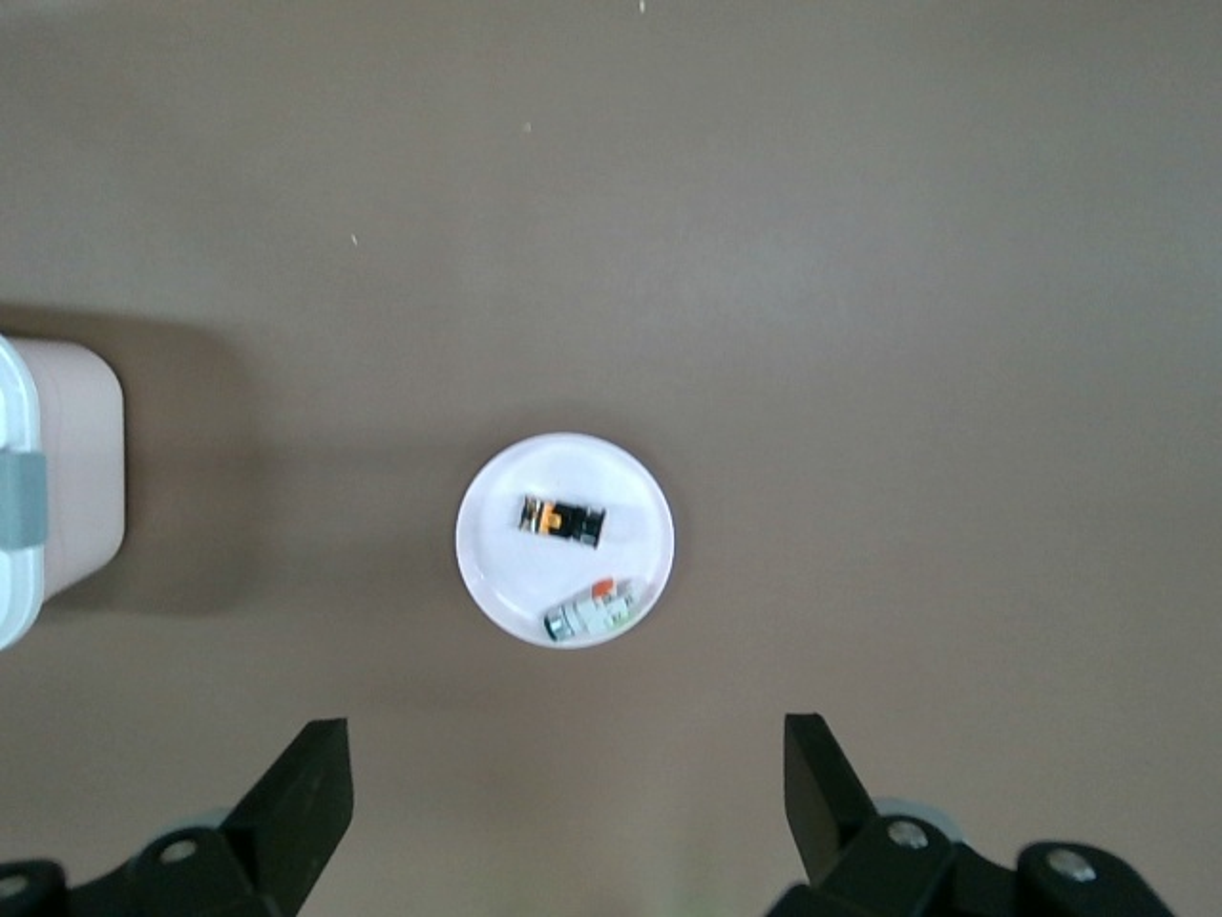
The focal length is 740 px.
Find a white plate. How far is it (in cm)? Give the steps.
Location: (520, 574)
Edge pixels: (457, 541), (673, 541)
Size in the image = 673 - 457 = 216 px
True size ≈ 18.3 cm
Depth = focal length × true size / size in the image = 740 × 18.3 / 216 = 62.7 cm
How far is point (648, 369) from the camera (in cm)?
61.8
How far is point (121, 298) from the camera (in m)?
0.609
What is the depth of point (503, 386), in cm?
62.1
